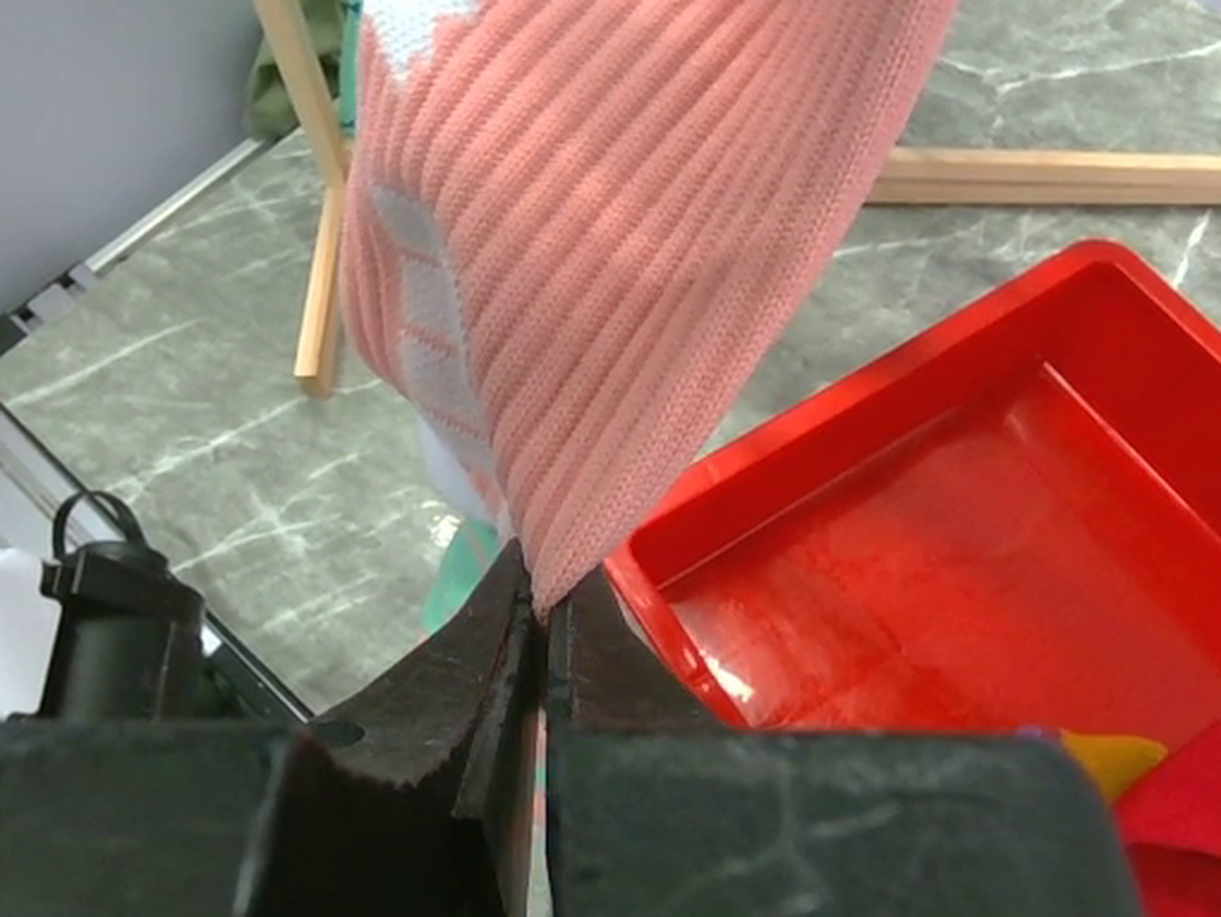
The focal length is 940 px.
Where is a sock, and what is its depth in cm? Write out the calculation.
Pixel: (638, 87)
Edges: (361, 22), (819, 269)
Span in pixels = sqrt((819 - 361)^2 + (269 - 22)^2) = 520 px
True span: about 6.7 cm
Distance = focal length * true span / span in pixels = 940 * 6.7 / 520 = 12.1 cm
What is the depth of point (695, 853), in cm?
3.1
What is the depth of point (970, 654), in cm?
43.0
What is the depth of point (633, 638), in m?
0.10
